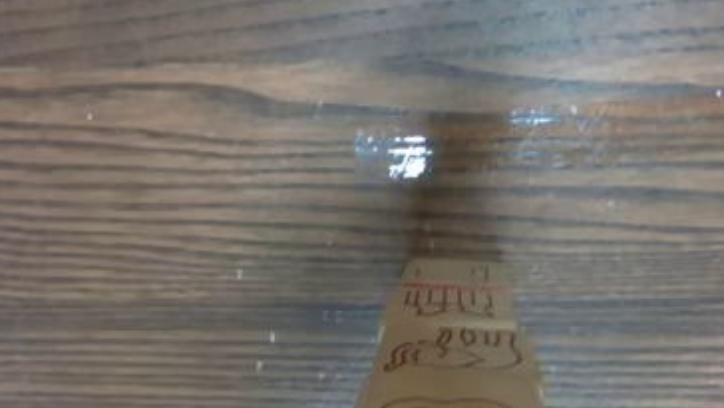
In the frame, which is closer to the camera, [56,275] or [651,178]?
[651,178]

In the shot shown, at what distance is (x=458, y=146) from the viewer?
19.2 cm

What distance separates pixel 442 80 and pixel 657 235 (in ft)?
0.260

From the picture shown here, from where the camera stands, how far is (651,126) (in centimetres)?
18.2

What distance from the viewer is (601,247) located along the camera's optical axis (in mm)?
189

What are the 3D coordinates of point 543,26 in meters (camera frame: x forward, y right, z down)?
(0.184, 0.052, -0.051)

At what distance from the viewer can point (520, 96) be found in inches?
7.36

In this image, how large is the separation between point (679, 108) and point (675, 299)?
0.058m

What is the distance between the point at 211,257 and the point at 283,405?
0.053 metres

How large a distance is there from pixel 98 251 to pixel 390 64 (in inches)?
4.30

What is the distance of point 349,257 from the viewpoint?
20.1 cm

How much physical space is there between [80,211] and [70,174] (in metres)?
0.012

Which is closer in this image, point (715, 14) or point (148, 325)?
point (715, 14)

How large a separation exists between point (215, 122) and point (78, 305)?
76mm

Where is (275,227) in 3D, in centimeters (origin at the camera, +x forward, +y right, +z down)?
(20.4, -2.6, 0.8)

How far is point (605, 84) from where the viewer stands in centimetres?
18.3

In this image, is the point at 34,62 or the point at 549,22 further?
the point at 34,62

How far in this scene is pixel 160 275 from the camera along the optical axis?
21.1 cm

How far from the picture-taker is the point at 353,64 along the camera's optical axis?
0.193 meters

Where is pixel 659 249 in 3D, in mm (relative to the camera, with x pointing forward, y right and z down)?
(186, 90, 14)

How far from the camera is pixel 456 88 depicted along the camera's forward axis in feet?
0.622
